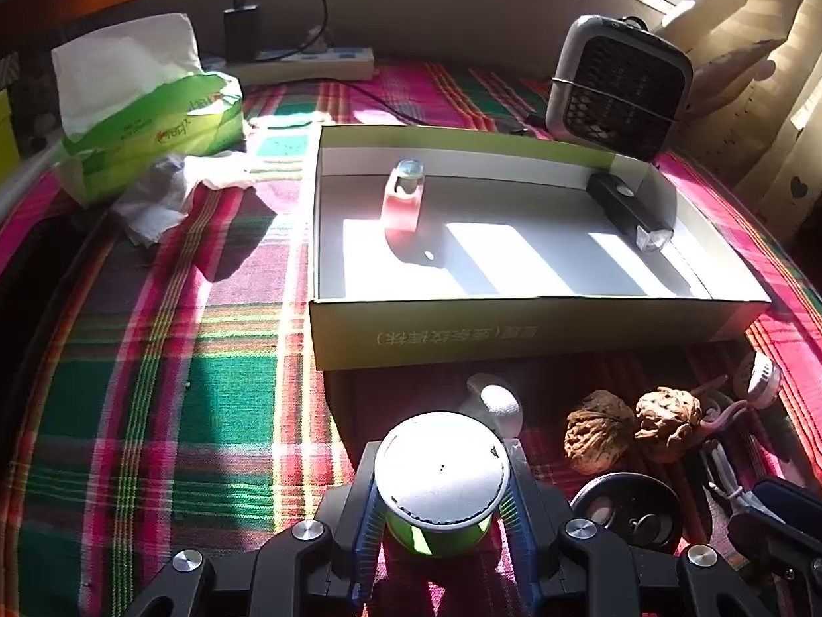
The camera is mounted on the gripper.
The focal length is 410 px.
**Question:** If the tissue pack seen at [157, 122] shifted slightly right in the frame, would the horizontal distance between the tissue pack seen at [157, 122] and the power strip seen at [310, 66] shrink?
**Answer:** yes

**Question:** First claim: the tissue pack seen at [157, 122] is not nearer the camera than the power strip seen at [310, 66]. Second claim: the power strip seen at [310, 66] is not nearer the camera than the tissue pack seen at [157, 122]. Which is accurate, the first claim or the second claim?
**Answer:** the second claim

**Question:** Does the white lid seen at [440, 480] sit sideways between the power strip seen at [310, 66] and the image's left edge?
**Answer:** no

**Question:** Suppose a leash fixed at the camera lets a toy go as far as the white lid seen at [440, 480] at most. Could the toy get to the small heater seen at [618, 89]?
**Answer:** no

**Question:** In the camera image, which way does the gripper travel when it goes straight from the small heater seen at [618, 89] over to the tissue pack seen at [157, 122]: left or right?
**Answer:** left

